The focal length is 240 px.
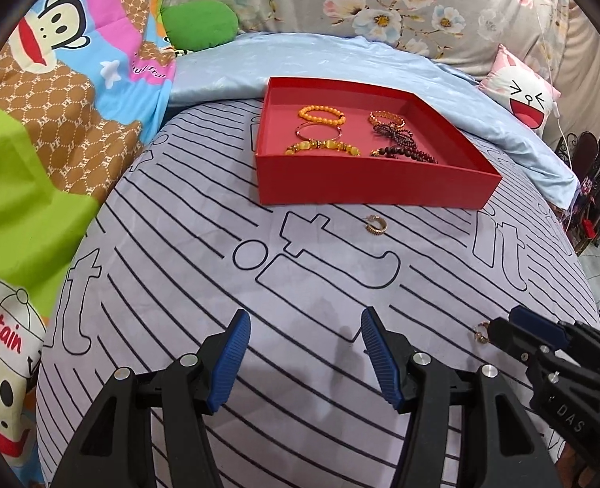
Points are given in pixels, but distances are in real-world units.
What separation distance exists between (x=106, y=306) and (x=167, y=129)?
26.9 centimetres

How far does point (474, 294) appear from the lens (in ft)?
0.518

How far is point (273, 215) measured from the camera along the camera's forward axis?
19.4 cm

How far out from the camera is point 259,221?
190 millimetres

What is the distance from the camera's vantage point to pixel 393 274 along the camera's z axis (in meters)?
0.166

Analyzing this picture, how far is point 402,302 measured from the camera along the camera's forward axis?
154 millimetres

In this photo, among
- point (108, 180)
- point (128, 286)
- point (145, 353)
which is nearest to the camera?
point (145, 353)

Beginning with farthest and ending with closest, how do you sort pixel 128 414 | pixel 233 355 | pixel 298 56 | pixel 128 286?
pixel 298 56 > pixel 128 286 > pixel 233 355 > pixel 128 414

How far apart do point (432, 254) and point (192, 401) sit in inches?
7.49

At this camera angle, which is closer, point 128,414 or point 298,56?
point 128,414

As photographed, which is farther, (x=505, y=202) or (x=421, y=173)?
(x=505, y=202)

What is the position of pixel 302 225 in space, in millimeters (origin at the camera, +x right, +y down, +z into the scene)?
(2, -15, 190)

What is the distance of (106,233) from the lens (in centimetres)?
17.2

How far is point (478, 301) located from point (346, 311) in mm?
115

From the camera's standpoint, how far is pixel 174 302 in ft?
0.473

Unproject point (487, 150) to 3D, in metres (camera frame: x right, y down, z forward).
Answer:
(0.355, -0.180, 0.334)

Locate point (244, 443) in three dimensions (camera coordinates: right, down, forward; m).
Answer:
(-0.031, 0.108, 0.097)

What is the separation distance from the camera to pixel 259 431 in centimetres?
10.2

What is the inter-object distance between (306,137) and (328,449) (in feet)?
0.978

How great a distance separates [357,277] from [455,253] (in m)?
0.099

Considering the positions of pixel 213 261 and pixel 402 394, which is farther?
pixel 213 261

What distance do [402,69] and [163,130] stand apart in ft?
2.228

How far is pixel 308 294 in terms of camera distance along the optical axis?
155mm
